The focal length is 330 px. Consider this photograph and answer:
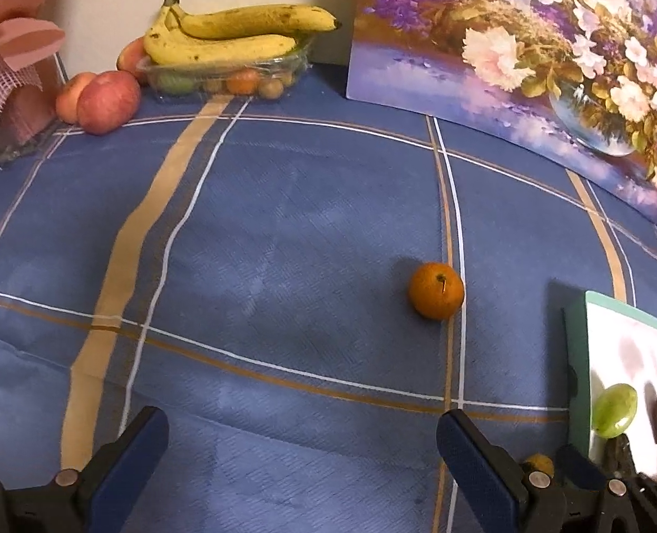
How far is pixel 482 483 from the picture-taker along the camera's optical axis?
68 millimetres

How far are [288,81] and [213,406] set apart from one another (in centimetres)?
32.5

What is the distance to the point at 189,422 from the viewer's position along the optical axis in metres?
0.150

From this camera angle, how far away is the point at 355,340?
0.611 ft

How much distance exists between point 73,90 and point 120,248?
25.1cm

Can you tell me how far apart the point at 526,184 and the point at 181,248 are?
1.064 feet

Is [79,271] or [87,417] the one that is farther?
[79,271]

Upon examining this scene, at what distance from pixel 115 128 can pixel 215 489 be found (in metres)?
0.354

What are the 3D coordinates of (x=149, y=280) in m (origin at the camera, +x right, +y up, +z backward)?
(-0.118, -0.006, -0.191)

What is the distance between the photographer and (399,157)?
27.3 cm

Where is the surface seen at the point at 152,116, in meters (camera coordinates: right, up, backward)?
(-0.186, 0.174, -0.291)

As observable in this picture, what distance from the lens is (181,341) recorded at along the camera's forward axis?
17.4cm

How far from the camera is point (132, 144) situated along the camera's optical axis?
264 millimetres

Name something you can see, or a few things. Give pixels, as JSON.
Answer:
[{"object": "flower painting", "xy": [532, 60]}, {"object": "tray", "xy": [577, 365]}]

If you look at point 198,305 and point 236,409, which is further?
point 198,305

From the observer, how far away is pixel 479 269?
22.2cm

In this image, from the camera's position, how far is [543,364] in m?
0.190

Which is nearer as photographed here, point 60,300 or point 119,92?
point 60,300
